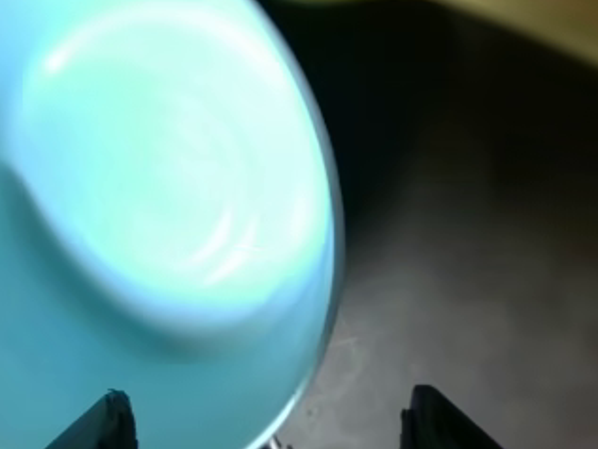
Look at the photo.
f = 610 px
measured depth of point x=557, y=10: 12.2 centimeters.
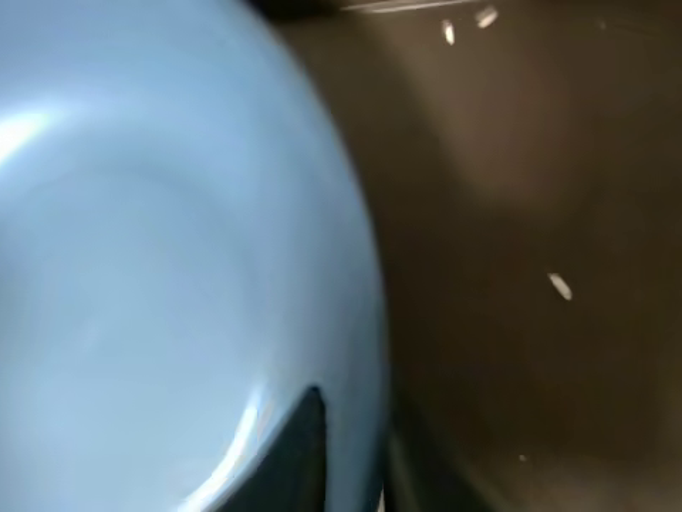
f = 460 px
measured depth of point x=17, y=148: 14.8 centimeters.
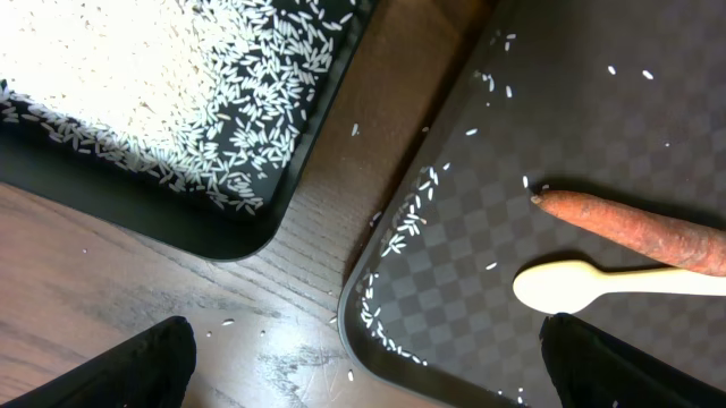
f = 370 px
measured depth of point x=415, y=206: 20.0 centimeters.
